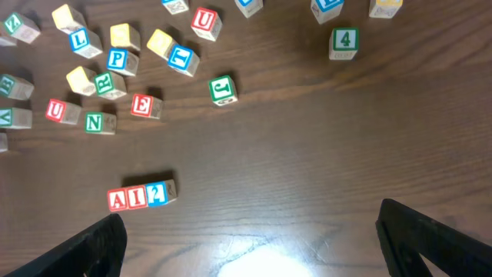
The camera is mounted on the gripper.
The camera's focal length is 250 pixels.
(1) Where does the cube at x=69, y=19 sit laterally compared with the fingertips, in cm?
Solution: Relative to the jaws, the side-to-side position of the cube at x=69, y=19 is 27.0 centimetres left.
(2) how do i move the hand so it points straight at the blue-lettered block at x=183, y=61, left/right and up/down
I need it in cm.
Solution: Centering the claw on the blue-lettered block at x=183, y=61 means moving it 8.5 centimetres left and 2.3 centimetres up.
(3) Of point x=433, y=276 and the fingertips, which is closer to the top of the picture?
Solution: The fingertips are closer to the top edge than point x=433, y=276.
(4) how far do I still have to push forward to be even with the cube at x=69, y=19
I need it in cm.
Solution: The approach depth from the fingertips to the cube at x=69, y=19 is about 34.7 centimetres.
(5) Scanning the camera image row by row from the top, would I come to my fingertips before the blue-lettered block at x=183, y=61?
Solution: No.
